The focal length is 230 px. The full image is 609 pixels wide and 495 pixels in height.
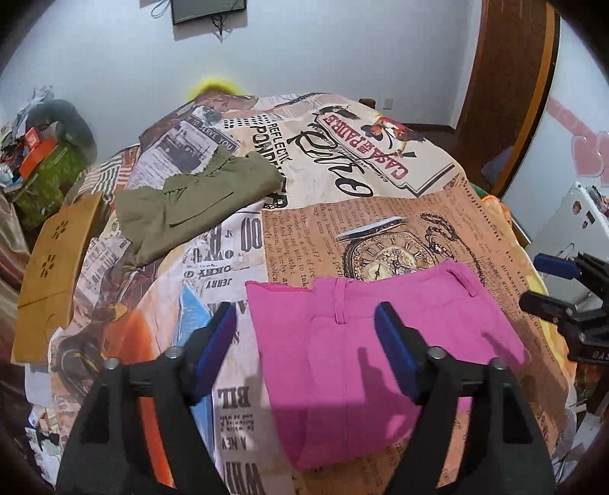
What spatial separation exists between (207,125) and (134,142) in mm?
1082

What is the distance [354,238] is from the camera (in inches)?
12.67

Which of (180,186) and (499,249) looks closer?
(499,249)

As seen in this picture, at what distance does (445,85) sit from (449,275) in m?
2.19

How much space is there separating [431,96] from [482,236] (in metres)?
1.94

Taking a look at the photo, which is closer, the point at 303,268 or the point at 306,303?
the point at 306,303

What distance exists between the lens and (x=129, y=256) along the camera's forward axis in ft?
1.01

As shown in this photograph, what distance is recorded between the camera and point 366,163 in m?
0.44

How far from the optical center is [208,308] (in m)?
0.22

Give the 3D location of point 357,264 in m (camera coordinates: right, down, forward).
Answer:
(0.064, 0.023, 0.284)

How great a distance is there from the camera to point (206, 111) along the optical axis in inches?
20.63

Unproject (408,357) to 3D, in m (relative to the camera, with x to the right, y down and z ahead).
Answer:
(0.036, 0.039, 0.069)

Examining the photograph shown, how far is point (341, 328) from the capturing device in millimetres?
185

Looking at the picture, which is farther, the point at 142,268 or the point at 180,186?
the point at 180,186

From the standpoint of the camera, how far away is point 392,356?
8.1 centimetres

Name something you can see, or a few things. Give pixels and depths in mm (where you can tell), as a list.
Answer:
- cluttered green box [46,179]
- wooden stool [53,274]
- printed bedspread [381,213]: 345 mm
- white appliance [571,217]

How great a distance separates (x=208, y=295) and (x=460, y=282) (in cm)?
28.3

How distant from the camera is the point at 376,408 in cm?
13.4
